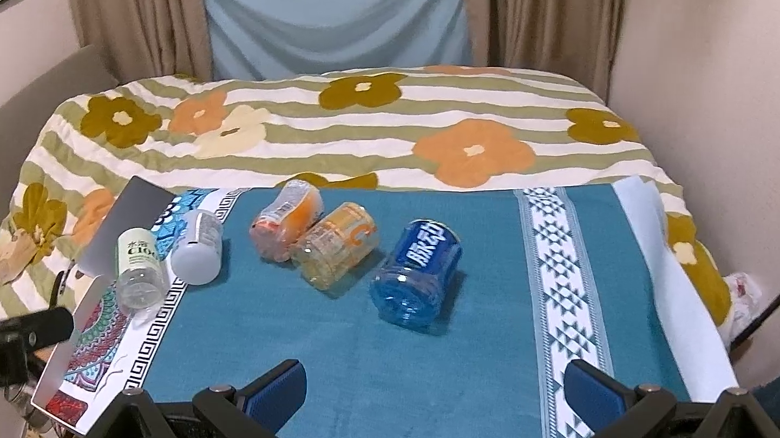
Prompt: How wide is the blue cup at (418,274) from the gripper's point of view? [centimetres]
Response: 6.0 cm.

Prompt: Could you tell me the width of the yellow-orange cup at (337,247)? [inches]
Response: 2.3 in.

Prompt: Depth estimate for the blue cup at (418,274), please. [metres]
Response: 0.337 m.

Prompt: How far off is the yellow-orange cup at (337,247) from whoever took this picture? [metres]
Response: 0.377 m.

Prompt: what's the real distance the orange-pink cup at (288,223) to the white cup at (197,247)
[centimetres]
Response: 10.5 cm.

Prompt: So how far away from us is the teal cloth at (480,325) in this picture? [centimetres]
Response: 37.0 cm.

